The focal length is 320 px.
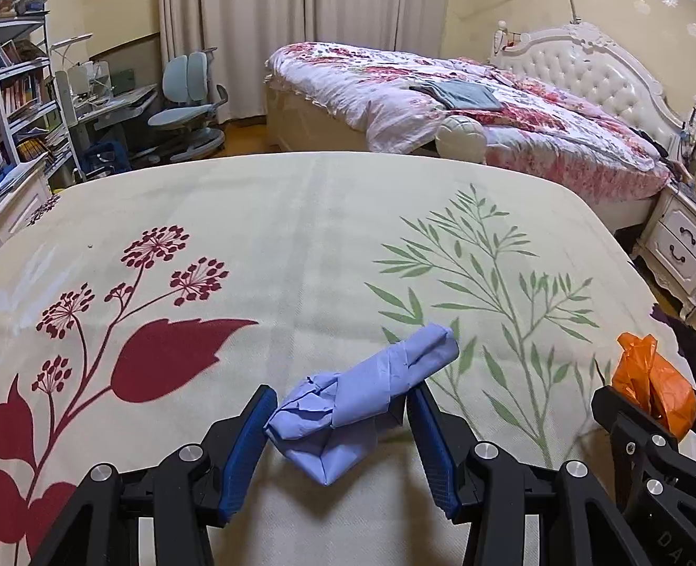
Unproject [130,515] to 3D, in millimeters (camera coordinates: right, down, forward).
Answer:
(-54, 56, 50)

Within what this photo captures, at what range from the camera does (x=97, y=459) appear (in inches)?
3.89

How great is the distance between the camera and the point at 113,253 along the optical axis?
8.16 inches

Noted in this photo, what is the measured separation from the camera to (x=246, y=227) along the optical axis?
22.7 cm

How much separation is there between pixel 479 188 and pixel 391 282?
175 millimetres

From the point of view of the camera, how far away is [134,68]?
1.71 m

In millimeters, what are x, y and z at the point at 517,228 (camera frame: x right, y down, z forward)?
(144, -49, 245)

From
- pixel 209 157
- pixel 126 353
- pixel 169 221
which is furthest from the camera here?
pixel 209 157

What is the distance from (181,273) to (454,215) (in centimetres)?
20.8

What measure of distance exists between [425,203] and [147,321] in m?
0.22

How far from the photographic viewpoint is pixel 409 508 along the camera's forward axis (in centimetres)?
9.8

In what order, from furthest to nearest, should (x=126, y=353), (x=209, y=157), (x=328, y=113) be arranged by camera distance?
(x=209, y=157) → (x=328, y=113) → (x=126, y=353)

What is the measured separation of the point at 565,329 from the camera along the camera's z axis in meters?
0.17

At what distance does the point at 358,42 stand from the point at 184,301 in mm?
2971

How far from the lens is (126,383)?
13.0 centimetres

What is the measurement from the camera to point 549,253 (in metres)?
0.22

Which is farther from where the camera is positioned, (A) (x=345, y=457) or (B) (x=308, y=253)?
(B) (x=308, y=253)

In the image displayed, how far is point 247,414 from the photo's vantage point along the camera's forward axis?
0.299 ft

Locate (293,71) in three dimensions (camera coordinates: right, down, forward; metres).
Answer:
(-0.218, -0.905, 1.141)

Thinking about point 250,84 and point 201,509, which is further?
point 250,84

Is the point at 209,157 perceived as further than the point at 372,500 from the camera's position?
Yes

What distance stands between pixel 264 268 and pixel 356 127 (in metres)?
0.56

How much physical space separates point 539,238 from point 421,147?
1.291ft
